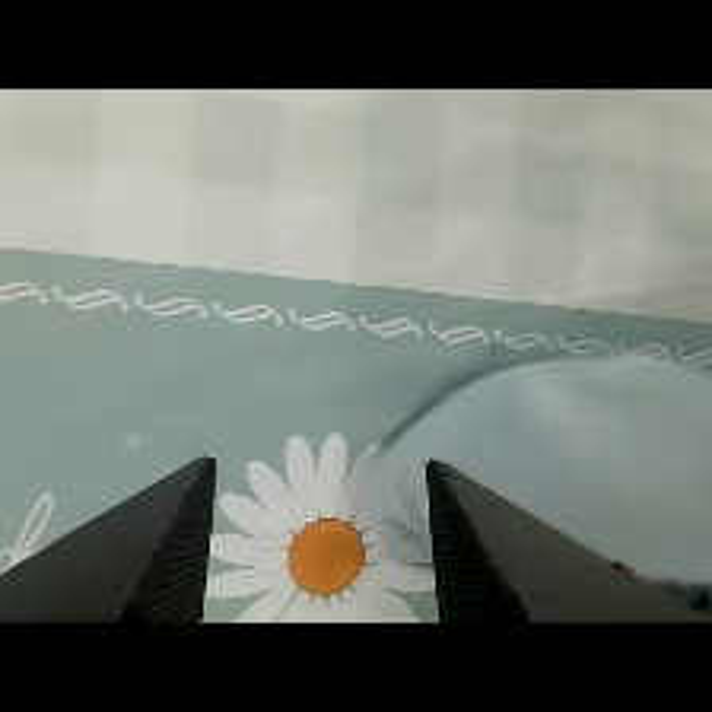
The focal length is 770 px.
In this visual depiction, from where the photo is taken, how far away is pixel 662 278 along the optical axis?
0.395m

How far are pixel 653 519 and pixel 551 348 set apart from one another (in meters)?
0.109

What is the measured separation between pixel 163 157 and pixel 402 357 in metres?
0.142

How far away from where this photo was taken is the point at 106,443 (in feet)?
1.103

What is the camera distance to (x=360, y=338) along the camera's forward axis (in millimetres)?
360

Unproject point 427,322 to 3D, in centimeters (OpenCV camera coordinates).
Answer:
(4.6, -2.2, 36.7)

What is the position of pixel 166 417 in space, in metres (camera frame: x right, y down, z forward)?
(-0.074, 0.022, 0.341)

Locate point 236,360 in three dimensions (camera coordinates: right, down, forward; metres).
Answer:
(-0.043, -0.003, 0.347)

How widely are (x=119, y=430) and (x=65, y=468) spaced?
0.092 feet

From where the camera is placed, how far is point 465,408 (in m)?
0.374

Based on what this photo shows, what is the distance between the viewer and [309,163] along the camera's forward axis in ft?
1.147

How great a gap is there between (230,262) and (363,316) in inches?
2.63

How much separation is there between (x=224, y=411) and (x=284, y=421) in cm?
2.8

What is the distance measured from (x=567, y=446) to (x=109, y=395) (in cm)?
22.5

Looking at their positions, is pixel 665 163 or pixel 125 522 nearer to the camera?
pixel 125 522

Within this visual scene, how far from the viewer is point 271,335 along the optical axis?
350 mm

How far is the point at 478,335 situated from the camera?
373mm

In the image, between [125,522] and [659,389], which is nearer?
[125,522]

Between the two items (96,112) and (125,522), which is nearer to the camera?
(125,522)

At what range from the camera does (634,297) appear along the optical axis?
1.285 ft

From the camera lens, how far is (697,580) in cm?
41.0
